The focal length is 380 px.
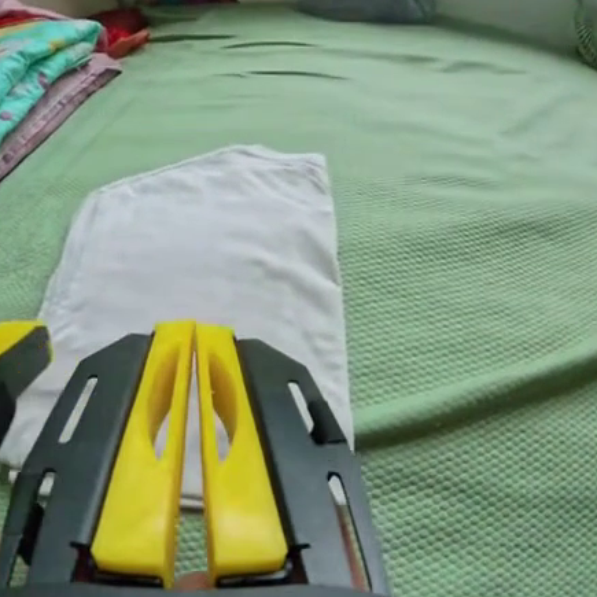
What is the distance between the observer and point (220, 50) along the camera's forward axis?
2.364 ft

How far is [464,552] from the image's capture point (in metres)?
0.194

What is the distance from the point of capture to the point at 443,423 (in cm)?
23.7

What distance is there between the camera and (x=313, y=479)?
0.071m

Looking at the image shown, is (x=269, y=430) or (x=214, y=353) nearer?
(x=269, y=430)

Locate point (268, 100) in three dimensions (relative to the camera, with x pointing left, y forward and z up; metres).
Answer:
(0.031, 0.526, 0.287)

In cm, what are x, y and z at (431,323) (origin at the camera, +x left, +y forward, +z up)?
(-10.1, 28.8, -1.7)

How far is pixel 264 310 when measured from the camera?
28.5 cm

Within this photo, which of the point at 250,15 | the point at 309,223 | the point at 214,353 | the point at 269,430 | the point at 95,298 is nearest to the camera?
the point at 269,430

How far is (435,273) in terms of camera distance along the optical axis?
0.318 meters

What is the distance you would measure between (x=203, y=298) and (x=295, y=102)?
373 mm

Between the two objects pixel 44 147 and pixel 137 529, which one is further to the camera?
pixel 44 147

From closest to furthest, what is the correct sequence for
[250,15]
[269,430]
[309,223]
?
[269,430] → [309,223] → [250,15]

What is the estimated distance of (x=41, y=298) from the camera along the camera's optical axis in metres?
0.293

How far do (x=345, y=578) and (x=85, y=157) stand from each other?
554 millimetres

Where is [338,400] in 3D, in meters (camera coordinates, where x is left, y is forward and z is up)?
(-0.027, 0.241, -0.063)

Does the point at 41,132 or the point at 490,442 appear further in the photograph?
the point at 41,132

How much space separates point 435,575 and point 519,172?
0.424m

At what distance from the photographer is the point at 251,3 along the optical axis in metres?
0.996

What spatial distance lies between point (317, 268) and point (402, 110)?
342 millimetres

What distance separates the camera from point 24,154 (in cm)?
47.2

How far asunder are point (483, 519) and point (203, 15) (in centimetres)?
122.5

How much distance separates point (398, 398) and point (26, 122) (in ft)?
2.108
